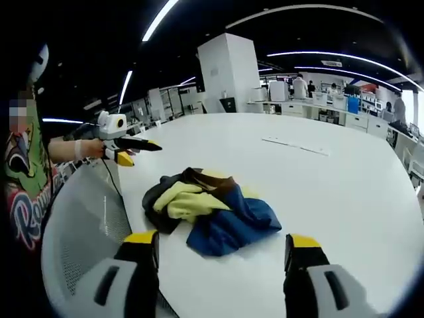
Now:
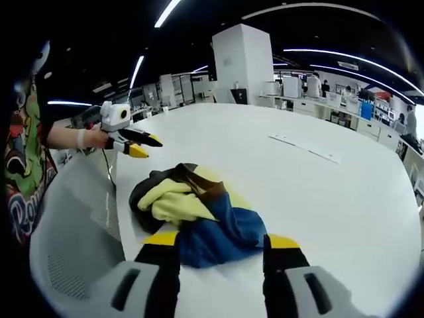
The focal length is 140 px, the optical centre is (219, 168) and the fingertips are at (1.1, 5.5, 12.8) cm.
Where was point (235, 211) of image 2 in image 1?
[246, 200]
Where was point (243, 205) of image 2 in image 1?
[251, 196]
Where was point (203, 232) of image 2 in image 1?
[221, 222]
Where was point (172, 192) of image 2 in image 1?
[185, 192]
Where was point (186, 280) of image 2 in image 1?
[206, 268]
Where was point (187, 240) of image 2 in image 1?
[206, 231]
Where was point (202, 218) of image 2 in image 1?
[218, 210]
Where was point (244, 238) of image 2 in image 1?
[259, 219]
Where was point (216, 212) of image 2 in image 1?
[230, 203]
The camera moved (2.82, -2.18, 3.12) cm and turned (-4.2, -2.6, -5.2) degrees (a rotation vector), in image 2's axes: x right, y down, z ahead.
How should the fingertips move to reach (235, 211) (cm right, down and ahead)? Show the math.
Same point in image 1: (246, 200)
Lens distortion: small
Without the rotation = (246, 200) rotated by (4.2, 2.6, 5.2) degrees = (250, 192)
Parallax in y = 192 - 211 = -19 px
Pixels from centre = 192 - 168 = 24 px
Depth = (focal length * move down - pixels from centre * move ahead) / parallax = (140 * (-2.18) - 24 * 3.12) / (-19) = (-305.2 - 74.88) / (-19) = -380.08 / (-19) = 20.0 cm
Right of the camera ≈ 2.3 cm
Down from the camera ≈ 6.3 cm
From the fingertips = (right, down, depth) - fingertips = (2.3, 6.3, 20.0) - (1.1, 5.5, 12.8) = (1.2, 0.8, 7.2) cm
If I closed now, would that point be between the fingertips? no
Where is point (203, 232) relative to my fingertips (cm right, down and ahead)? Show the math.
Same point in image 1: (221, 222)
Lens distortion: too large to triangulate
Depth ≈ 17.7 cm
Right of the camera ≈ -2.2 cm
Down from the camera ≈ 8.8 cm
From the fingertips = (right, down, depth) - fingertips = (-2.2, 8.8, 17.7) - (1.1, 5.5, 12.8) = (-3.3, 3.3, 4.9) cm
If I closed now, would that point be between the fingertips? no
